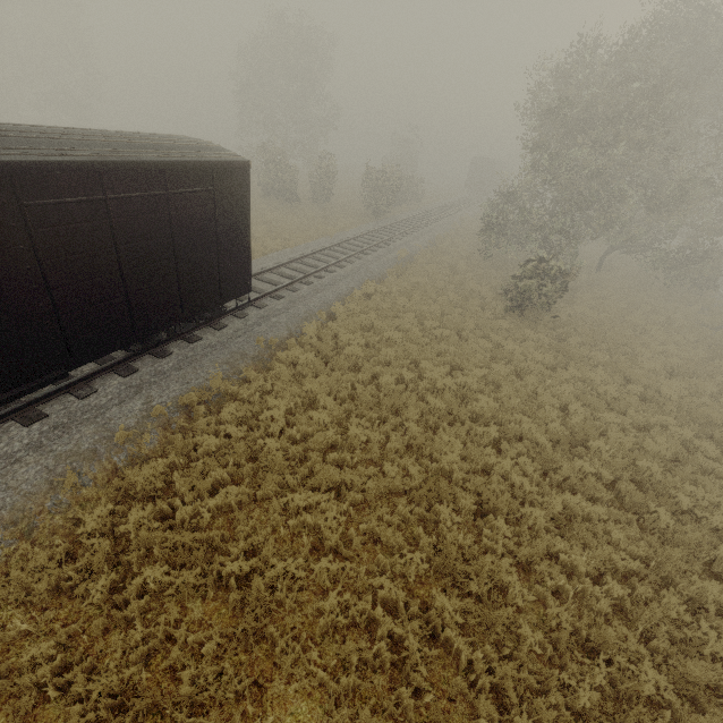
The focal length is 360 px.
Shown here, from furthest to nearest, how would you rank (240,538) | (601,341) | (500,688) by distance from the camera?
(601,341), (240,538), (500,688)

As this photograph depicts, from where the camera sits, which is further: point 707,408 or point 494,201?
point 494,201

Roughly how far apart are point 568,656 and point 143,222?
10839 mm

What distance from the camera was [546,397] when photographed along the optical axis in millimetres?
11188

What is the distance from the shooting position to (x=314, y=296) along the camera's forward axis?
15.0 metres

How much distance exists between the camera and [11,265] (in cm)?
571

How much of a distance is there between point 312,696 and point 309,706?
0.11 m

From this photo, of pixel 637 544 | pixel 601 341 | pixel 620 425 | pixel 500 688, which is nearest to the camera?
pixel 500 688

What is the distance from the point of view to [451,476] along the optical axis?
28.3 ft

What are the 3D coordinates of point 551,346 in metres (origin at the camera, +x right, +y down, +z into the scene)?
(7.61, -0.62, 14.54)

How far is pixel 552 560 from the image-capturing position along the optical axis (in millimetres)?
6955

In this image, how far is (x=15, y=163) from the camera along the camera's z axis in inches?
208

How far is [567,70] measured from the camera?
18.5 metres

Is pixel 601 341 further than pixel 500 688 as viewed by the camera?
Yes

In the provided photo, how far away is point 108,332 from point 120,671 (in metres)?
5.84

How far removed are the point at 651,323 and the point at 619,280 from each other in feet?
28.0

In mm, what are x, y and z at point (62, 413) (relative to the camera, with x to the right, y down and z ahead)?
(-6310, 1086, 7665)

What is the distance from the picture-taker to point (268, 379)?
33.5ft

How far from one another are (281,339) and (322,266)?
20.7 ft

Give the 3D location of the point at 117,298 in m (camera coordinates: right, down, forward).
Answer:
(-5.03, -1.30, 7.47)

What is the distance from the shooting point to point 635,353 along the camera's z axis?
15.7 meters

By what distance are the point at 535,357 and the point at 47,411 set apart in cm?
1476

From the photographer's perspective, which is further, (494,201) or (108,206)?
(494,201)
